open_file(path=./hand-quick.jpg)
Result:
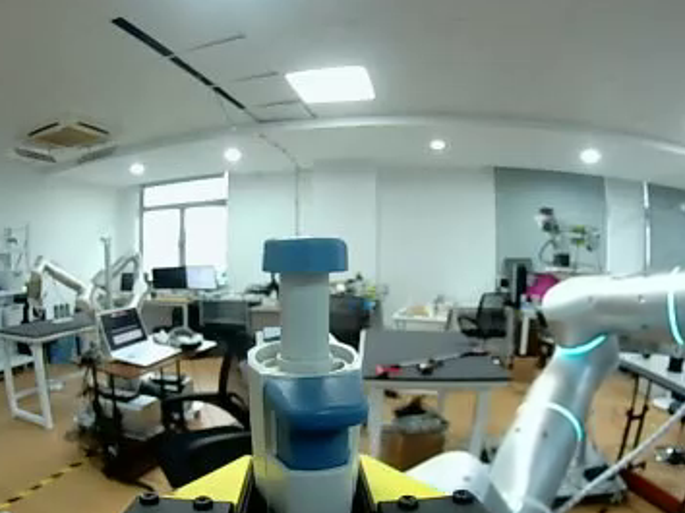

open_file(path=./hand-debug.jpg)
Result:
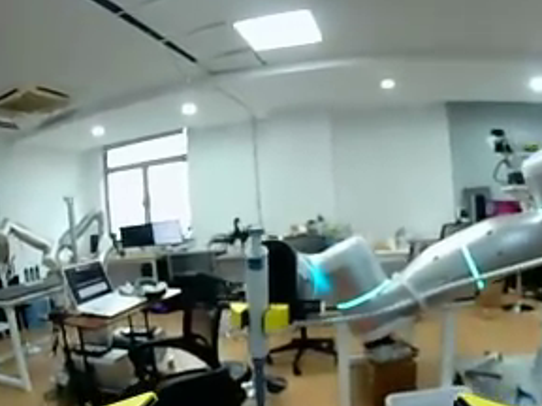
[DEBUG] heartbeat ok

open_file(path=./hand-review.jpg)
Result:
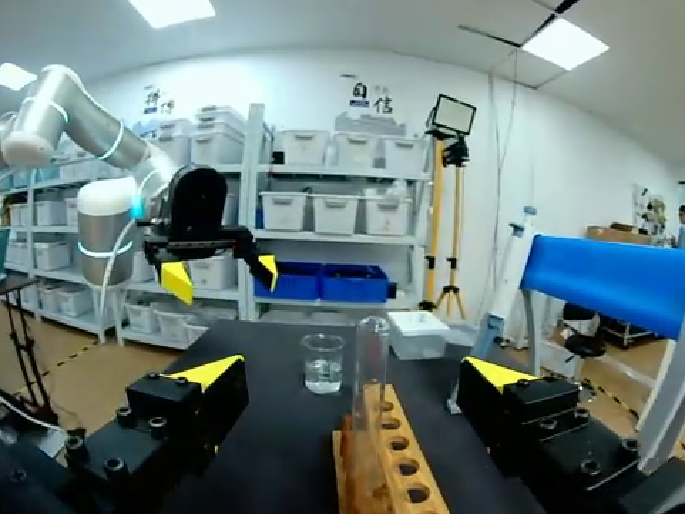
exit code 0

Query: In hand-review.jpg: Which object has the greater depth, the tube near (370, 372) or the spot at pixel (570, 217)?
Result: spot at pixel (570, 217)
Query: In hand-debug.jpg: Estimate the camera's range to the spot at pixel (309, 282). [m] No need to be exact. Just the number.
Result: 0.6
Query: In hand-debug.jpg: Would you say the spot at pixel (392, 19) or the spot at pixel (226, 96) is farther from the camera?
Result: spot at pixel (226, 96)
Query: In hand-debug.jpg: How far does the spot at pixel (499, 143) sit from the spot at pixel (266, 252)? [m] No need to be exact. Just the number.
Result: 2.0
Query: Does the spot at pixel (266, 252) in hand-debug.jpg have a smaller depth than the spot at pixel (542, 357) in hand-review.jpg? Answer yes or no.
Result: yes
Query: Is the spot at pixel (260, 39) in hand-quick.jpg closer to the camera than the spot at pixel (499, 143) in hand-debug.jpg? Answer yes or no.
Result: no
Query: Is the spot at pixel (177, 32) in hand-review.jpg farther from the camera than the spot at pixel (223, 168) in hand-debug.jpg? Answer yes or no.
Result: no
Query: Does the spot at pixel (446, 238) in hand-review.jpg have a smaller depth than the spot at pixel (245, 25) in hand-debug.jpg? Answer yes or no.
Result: yes
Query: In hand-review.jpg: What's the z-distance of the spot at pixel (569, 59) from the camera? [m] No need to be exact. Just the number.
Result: 1.6
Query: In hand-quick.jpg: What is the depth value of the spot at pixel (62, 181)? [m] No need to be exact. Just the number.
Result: 4.6
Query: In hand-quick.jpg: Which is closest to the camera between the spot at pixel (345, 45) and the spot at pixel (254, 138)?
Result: spot at pixel (345, 45)
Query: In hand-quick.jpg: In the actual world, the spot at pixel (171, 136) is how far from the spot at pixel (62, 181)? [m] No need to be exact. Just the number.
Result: 2.1
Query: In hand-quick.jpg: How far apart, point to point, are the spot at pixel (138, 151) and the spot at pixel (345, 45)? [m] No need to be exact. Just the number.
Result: 2.8
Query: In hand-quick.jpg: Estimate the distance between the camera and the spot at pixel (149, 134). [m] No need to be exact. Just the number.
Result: 3.9
